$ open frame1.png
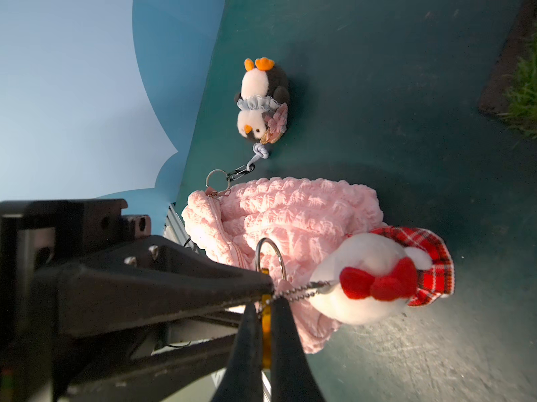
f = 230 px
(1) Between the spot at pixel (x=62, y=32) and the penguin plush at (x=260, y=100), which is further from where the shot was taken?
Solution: The spot at pixel (x=62, y=32)
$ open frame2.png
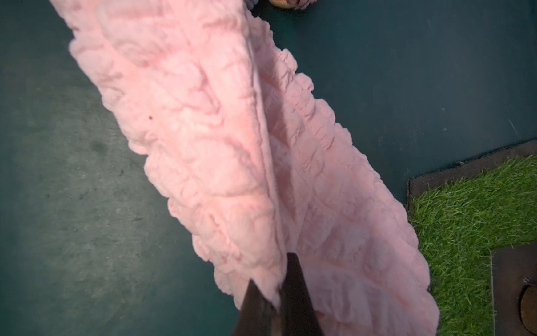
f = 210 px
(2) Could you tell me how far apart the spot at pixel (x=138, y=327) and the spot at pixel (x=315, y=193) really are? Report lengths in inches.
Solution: 6.6 inches
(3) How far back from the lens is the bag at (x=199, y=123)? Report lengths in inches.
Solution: 3.0 inches
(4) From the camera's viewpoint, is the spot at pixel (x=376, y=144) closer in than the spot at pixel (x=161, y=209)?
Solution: No
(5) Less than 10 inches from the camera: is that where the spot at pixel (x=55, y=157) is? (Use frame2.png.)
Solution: Yes
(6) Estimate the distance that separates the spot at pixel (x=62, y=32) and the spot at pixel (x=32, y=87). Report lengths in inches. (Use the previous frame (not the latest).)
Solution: 5.1 inches
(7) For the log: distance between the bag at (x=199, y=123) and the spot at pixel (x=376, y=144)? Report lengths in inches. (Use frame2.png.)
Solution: 8.3 inches
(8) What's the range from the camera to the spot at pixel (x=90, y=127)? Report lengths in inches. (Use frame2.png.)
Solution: 6.0 inches
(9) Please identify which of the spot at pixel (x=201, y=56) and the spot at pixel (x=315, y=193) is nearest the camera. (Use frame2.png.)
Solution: The spot at pixel (x=201, y=56)
